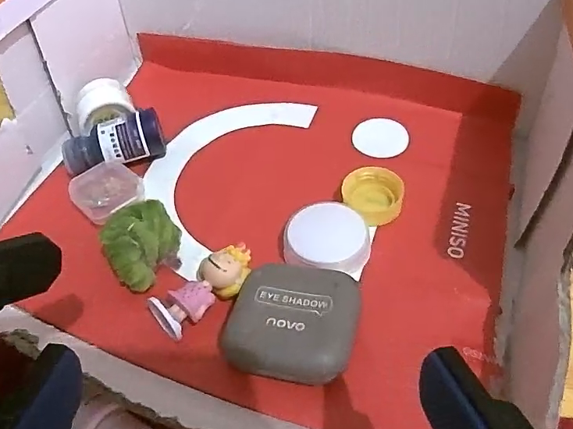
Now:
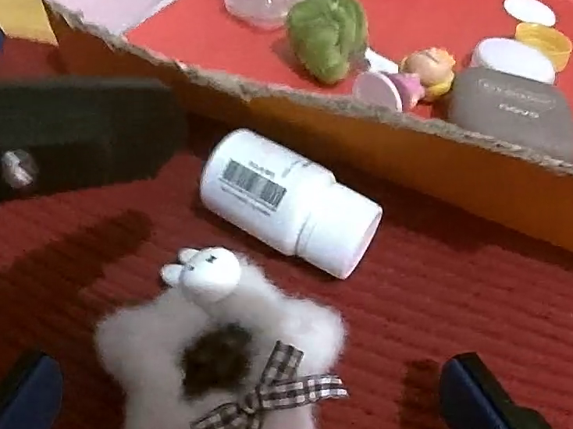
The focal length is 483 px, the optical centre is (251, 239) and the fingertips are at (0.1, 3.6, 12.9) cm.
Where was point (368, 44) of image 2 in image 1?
[185, 236]
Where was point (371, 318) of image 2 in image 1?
out of view
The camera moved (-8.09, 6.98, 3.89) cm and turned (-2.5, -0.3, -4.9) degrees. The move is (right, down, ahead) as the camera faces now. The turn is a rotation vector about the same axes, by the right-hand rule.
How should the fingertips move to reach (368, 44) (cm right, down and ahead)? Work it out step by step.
Match in image 1: (185, 236)
Lens distortion: large, but it mostly cancels out here
Without the rotation = (185, 236) rotated by (2.5, 0.3, 4.9) degrees = (189, 209)
Disparity in x = 189 - 368 = -179 px
Pixels from centre = 189 - 251 = -62 px
Depth = (focal length * move right - pixels from centre * move ahead) / disparity = (483 * (-8.09) - (-62) * 3.89) / (-179) = (-3907.47 - (-241.18)) / (-179) = -3666.29 / (-179) = 20.5 cm
Right of the camera ≈ 5.4 cm
Down from the camera ≈ -9.0 cm
From the fingertips = (right, down, depth) - fingertips = (5.4, -9.0, 20.5) - (0.1, 3.6, 12.9) = (5.3, -12.6, 7.6) cm
Would the fingertips close on that exact spot? no
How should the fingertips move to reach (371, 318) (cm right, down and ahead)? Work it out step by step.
Match in image 1: out of view, so can't triangulate
Depth ≈ 13.0 cm
Right of the camera = (x - centre x) * depth / focal length = (371 - 251) * 13.0 / 483 = 3.2 cm
Down from the camera = (y - centre y) * depth / focal length = (318 - 239) * 13.0 / 483 = 2.1 cm
From the fingertips = (right, down, depth) - fingertips = (3.2, 2.1, 13.0) - (0.1, 3.6, 12.9) = (3.1, -1.5, 0.1) cm
Would the fingertips close on that exact spot? maybe
